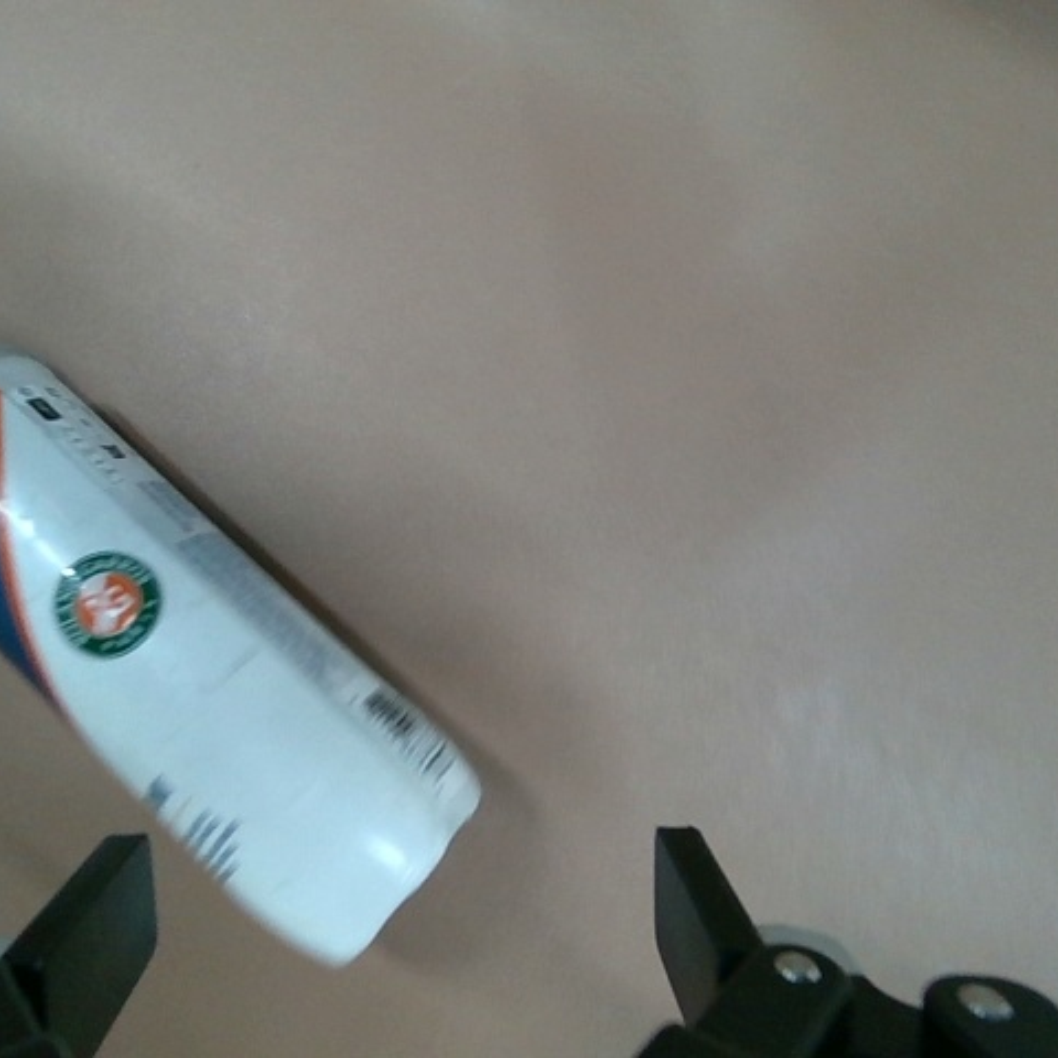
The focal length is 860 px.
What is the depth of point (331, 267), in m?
0.32
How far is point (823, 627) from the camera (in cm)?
28.6
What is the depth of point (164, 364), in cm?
31.9
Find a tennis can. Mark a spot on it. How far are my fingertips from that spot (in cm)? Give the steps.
Where the fingertips would meet: at (405, 842), depth ≈ 16.4 cm
Tennis can: at (311, 787), depth ≈ 22.5 cm
Ahead = object depth − fingertip depth = 22.5 − 16.4 = 6.1 cm
Right of the fingertips ≈ -2.9 cm
Down from the fingertips ≈ 0.8 cm
Distance = √(ahead² + right² + down²) = √(6.1² + (-2.9)² + 0.8²) = 6.8 cm
